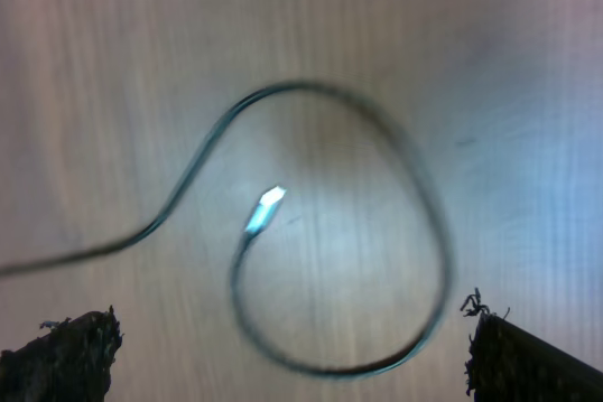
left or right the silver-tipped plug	left
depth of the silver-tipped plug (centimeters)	23.3
